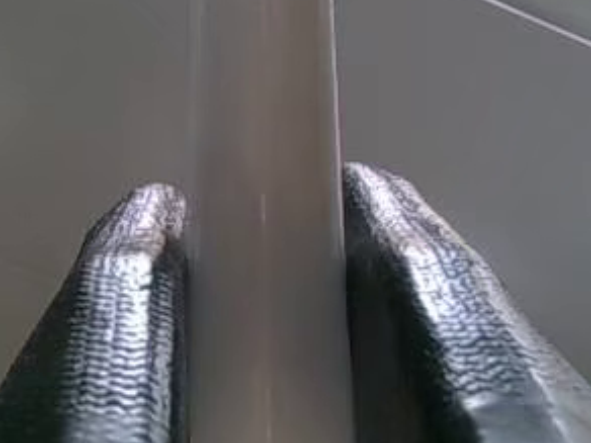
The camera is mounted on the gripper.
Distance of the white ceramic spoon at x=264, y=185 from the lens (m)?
Approx. 0.091 m.
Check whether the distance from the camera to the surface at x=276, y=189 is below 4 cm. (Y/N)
N.
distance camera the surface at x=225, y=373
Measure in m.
Approx. 0.085 m.
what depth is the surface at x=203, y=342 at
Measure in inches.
Approx. 3.4 in.
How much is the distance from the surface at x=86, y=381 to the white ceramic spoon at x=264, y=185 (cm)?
Approx. 3.5 cm.
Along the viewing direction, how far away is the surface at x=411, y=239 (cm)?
Approx. 8.4 cm.
